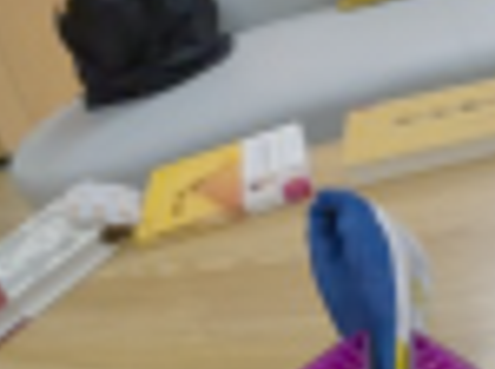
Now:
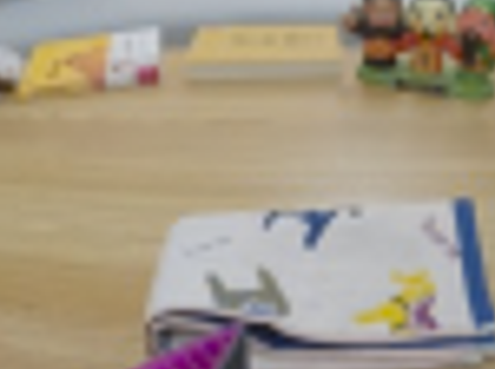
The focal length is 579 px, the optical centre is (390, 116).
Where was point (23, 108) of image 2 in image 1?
[148, 259]
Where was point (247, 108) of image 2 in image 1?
[437, 213]
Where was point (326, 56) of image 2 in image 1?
out of view
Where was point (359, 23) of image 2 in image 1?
out of view
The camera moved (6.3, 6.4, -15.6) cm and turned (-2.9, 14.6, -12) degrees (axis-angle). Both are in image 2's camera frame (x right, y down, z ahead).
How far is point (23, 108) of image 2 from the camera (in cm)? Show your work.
Same point in image 1: (148, 259)
Lens distortion: too large to triangulate
Depth ≈ 62.6 cm
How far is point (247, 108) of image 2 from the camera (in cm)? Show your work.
Same point in image 1: (437, 213)
Lens distortion: small
With the camera's turn undone = (437, 213) rotated by (2.9, -14.6, 12) degrees = (271, 177)
Parallax in y = 177 - 108 = 69 px
Pixels from centre = 177 - 116 = 61 px
Depth = (focal length · move down - pixels from centre · move ahead) / parallax = (579 · 6.4 - 61 · (-15.6)) / 69 = (3705.6 - (-951.6)) / 69 = 4657.2 / 69 = 67.5 cm
